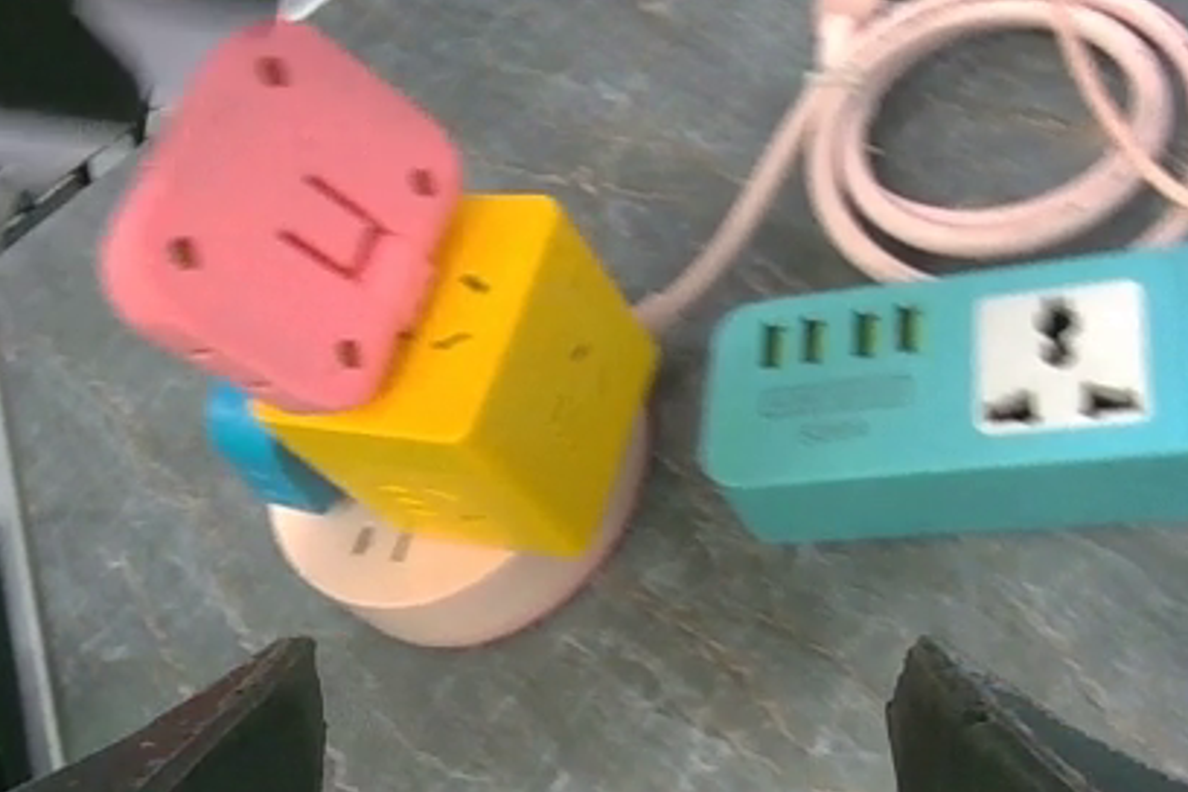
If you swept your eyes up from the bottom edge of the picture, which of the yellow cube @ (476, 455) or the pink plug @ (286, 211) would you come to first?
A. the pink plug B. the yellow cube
B.
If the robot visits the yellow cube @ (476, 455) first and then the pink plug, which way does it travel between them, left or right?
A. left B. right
A.
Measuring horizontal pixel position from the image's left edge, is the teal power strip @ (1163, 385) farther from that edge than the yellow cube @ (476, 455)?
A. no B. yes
B.
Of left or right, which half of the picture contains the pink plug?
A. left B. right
A.
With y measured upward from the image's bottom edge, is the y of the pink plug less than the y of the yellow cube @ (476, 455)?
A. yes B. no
B.
